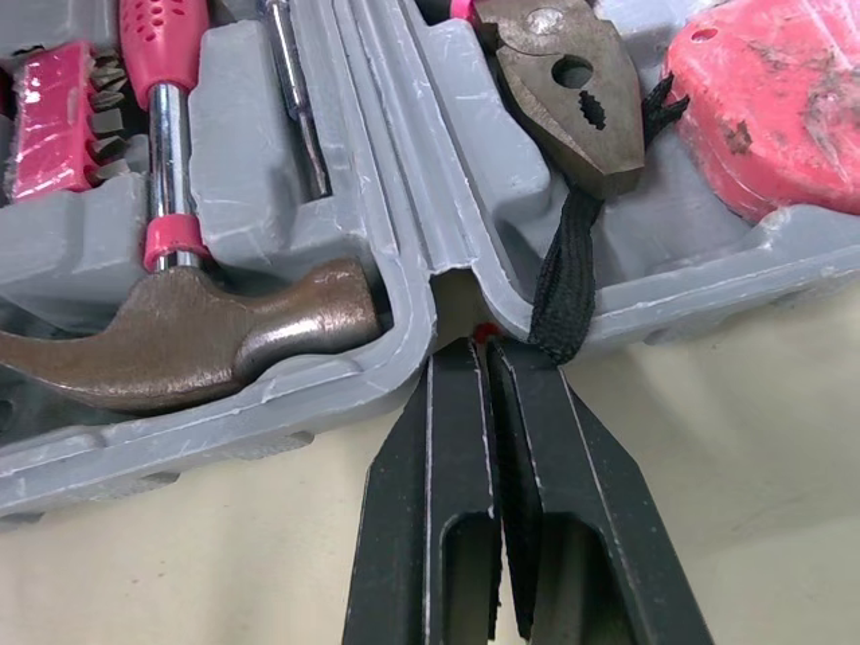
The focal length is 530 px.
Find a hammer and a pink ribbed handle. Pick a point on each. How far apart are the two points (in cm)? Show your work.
Hammer: pixel (183, 343), depth ≈ 9.3 cm
Pink ribbed handle: pixel (159, 30), depth ≈ 12.5 cm
Gap across the image ≈ 7.8 cm
Depth gap = 12.5 - 9.3 = 3.2 cm
Distance = √(gap across the image² + depth gap²) = √(7.8² + 3.2²) = 8.4 cm
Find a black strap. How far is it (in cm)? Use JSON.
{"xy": [562, 312], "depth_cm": 8.4}
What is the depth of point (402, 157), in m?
0.104
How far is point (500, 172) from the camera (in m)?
0.100
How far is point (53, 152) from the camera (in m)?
0.113
